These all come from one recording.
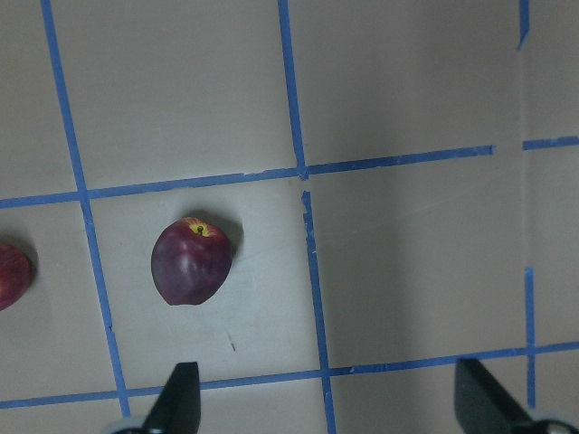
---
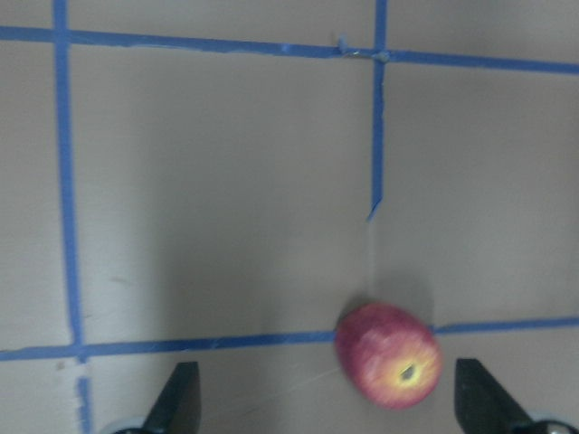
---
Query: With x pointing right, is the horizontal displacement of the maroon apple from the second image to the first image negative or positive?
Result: negative
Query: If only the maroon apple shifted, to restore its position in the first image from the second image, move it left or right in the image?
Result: left
